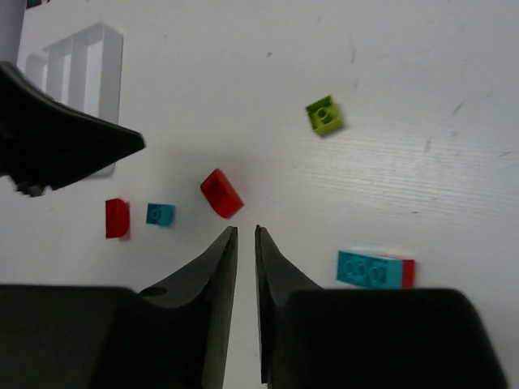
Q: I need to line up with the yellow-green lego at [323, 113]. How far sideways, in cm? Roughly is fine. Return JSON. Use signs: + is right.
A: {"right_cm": 8}
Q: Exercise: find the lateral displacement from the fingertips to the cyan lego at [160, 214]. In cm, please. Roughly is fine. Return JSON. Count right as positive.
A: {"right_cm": -14}
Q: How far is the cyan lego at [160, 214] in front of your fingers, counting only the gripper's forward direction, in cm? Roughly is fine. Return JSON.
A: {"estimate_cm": 19}
